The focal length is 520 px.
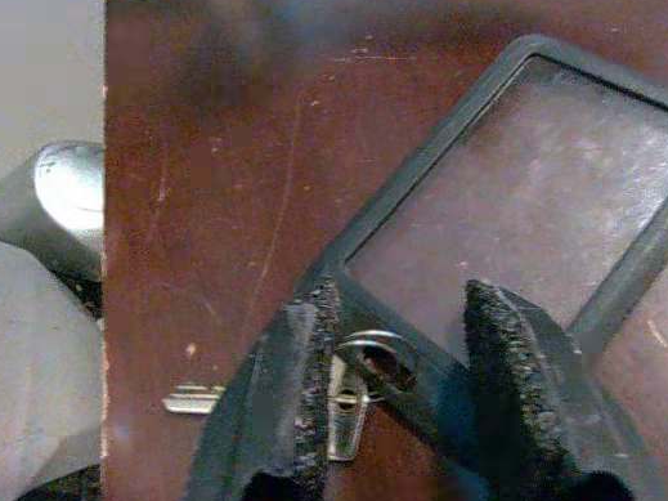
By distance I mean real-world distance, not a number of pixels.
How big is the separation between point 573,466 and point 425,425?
46 mm

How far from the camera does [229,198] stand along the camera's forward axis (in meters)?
0.156

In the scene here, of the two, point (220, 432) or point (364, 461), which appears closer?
point (220, 432)

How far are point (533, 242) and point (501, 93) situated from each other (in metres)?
0.047

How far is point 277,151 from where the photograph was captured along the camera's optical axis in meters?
0.161

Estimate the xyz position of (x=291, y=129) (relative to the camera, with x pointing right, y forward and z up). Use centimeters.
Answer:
(-1.3, 16.4, 3.8)

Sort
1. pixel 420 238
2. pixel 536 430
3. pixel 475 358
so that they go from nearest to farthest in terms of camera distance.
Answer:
pixel 536 430 < pixel 475 358 < pixel 420 238

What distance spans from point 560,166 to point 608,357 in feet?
0.151

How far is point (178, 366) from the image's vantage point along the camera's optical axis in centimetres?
13.4

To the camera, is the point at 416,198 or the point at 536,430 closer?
the point at 536,430

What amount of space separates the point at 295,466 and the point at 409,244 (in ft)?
0.225

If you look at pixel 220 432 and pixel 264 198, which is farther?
pixel 264 198

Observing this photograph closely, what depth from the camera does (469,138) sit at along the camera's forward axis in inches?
5.35

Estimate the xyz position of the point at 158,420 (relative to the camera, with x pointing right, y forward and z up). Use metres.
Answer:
(-0.042, 0.129, -0.041)

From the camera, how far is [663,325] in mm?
112

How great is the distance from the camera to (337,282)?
12.3cm

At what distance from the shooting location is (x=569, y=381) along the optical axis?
0.075 meters

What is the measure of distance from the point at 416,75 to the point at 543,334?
0.102m

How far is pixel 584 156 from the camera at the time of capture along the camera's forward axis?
125mm

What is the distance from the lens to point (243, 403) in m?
0.077

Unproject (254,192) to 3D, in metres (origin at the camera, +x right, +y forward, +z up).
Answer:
(-0.023, 0.155, 0.017)

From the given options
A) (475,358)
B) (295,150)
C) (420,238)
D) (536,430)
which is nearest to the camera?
(536,430)

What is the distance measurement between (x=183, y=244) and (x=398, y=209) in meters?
0.064
